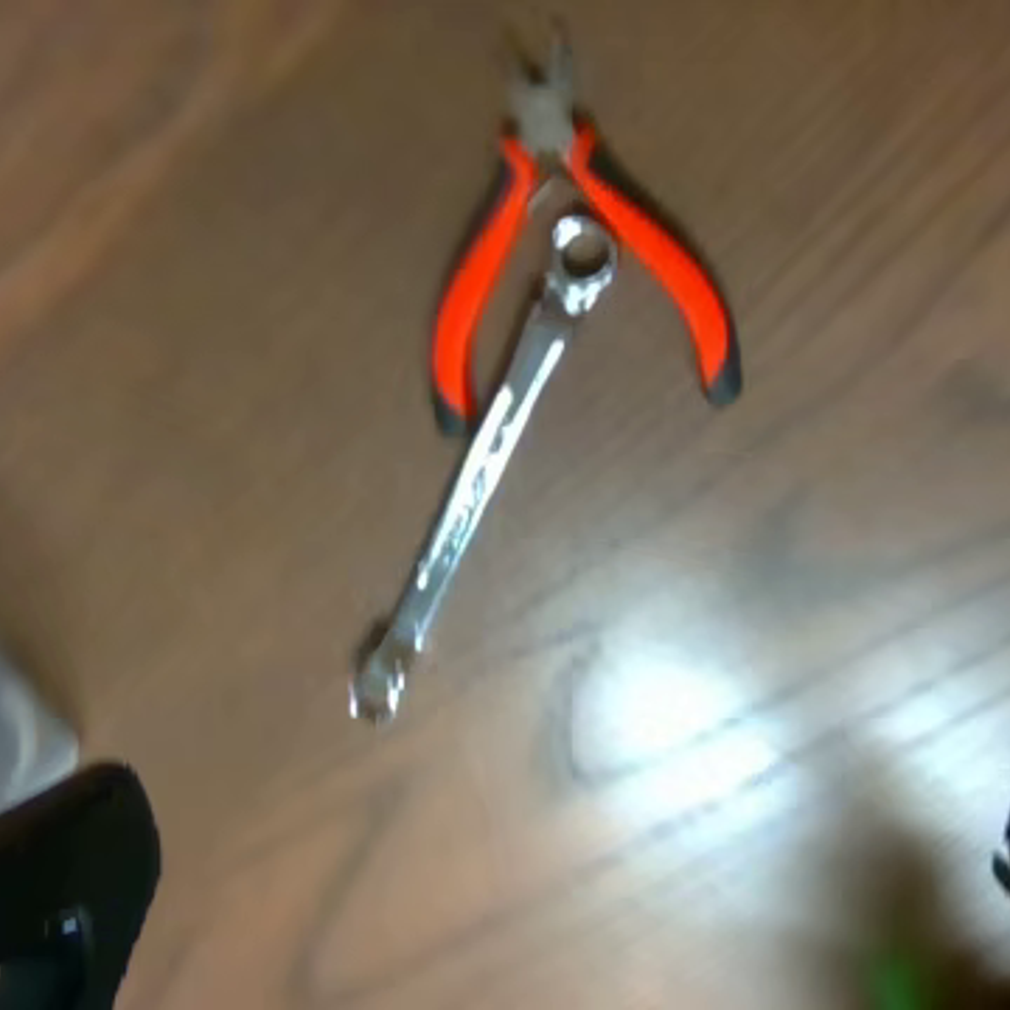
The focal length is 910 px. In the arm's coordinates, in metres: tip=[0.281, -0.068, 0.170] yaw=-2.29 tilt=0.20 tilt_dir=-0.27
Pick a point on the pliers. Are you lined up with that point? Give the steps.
Pliers: pixel (551, 144)
Going straight down, the gripper lands at: (621, 471)
Error right in the image ~ -0.020 m
Error up in the image ~ 0.091 m
Image right, in the arm's axes = (cos(yaw), sin(yaw)) = (cos(-2.29), sin(-2.29)) = (-0.659, -0.752)
Image up, in the arm's axes = (-sin(yaw), cos(yaw)) = (0.752, -0.659)
Move = error right * image right + error up * image up = -0.020 * (-0.659, -0.752) + 0.091 * (0.752, -0.659) = (0.082, -0.045) m
Goal = tip + move = (0.281, -0.068) + (0.082, -0.045) = (0.363, -0.113) m
Distance to move = sqrt(0.082**2 + (-0.045)**2) = 0.094 m
Lined up (within 0.02 m)? 0.094 >= 0.02, so no
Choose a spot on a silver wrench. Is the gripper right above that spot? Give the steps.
Silver wrench: pixel (582, 265)
Going straight down, the gripper lands at: (621, 471)
Error right in the image ~ -0.012 m
Error up in the image ~ 0.059 m
Image right, in the arm's axes = (cos(yaw), sin(yaw)) = (cos(-2.29), sin(-2.29)) = (-0.659, -0.752)
Image up, in the arm's axes = (-sin(yaw), cos(yaw)) = (0.752, -0.659)
Move = error right * image right + error up * image up = -0.012 * (-0.659, -0.752) + 0.059 * (0.752, -0.659) = (0.052, -0.030) m
Goal = tip + move = (0.281, -0.068) + (0.052, -0.030) = (0.333, -0.098) m
Distance to move = sqrt(0.052**2 + (-0.030)**2) = 0.060 m
Lined up (within 0.02 m)? 0.060 >= 0.02, so no
